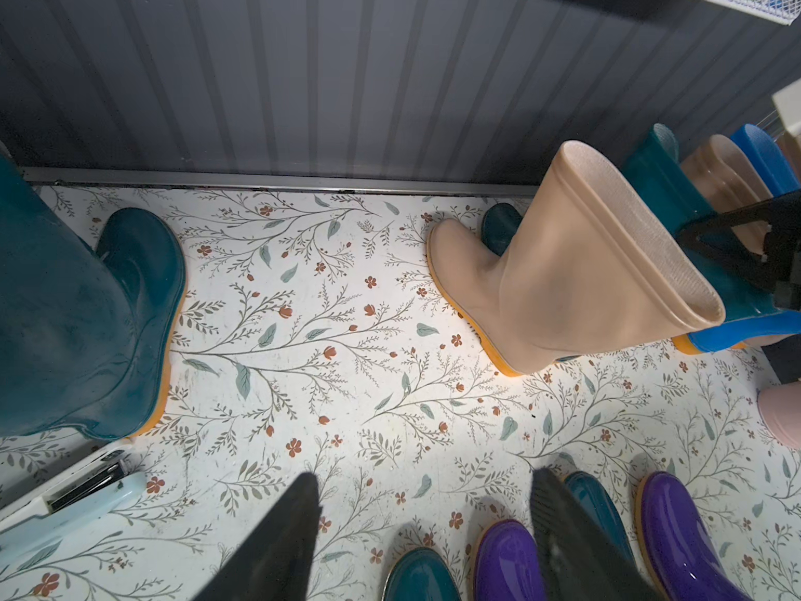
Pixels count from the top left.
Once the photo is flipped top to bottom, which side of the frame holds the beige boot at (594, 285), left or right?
Right.
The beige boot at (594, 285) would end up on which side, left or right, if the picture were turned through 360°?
Right.
